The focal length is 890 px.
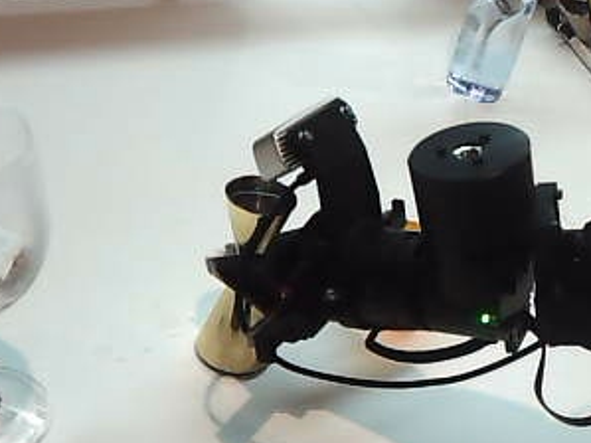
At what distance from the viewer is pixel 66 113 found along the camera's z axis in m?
0.80

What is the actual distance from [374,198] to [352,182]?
0.063 ft

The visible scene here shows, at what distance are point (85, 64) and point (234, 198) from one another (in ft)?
1.20

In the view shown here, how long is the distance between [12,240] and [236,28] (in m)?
0.56

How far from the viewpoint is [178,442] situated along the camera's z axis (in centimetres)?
55.5

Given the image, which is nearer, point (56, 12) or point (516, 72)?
point (56, 12)

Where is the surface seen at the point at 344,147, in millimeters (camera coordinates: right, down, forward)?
(28, -41, 508)

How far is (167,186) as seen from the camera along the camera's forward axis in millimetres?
742

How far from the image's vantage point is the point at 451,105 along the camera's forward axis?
91.5 centimetres

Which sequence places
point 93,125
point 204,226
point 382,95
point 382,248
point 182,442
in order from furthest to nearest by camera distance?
1. point 382,95
2. point 93,125
3. point 204,226
4. point 182,442
5. point 382,248

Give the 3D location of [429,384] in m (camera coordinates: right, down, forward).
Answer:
(0.093, 0.113, 0.612)

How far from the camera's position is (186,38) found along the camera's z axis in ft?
3.02

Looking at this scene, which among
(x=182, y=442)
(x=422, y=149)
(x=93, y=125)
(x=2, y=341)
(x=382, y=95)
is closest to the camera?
(x=422, y=149)

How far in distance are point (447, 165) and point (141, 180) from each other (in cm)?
36.3

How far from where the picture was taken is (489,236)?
0.44m

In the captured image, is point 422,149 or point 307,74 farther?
point 307,74

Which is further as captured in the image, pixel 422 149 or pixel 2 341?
pixel 2 341

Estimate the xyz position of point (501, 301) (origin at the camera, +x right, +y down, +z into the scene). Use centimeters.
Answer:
(10.7, 4.1, 45.9)

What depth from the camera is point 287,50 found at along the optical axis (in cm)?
94.0

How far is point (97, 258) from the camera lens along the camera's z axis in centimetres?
66.8

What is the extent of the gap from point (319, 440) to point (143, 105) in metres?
0.38

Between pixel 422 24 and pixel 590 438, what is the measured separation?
57.6 centimetres

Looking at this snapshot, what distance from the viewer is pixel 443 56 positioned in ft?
3.25
